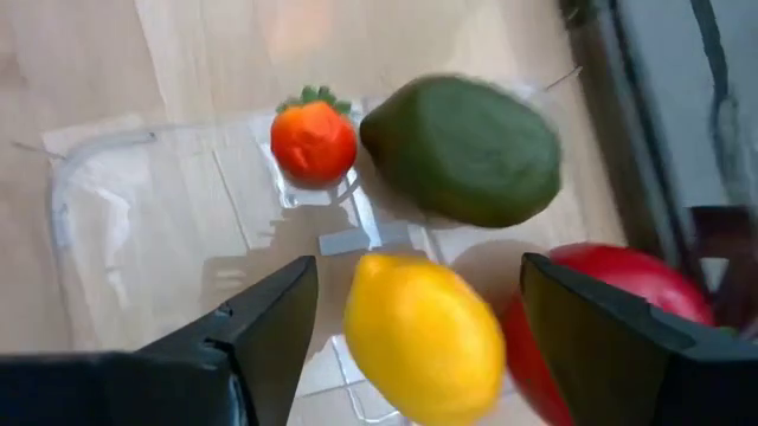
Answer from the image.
<question>Give the horizontal offset in the image from the fingertips to the tomato. (in centimetres) Digits only. Count right as positive.</question>
<answer>7.2</answer>
<question>what sideways move puts the gripper in line with the avocado? (in centimetres) Digits only. Use signs: + is right.</question>
<answer>1.9</answer>
<question>which direction should the robot hand go, and how much, to face the lemon straight on
(in centimetres) Digits only. Count right and up as positive.</question>
<answer>(0.3, -1.7)</answer>
<question>Along the gripper's forward direction, how far do the fingertips have left to the avocado? (in centimetres) Digits only.</question>
<answer>3.4</answer>
<question>Vertically, in the tool's frame, how far is it from the tool tip's line to the tomato? (in centimetres) Digits only. Use signs: + is up.</question>
<answer>-0.4</answer>
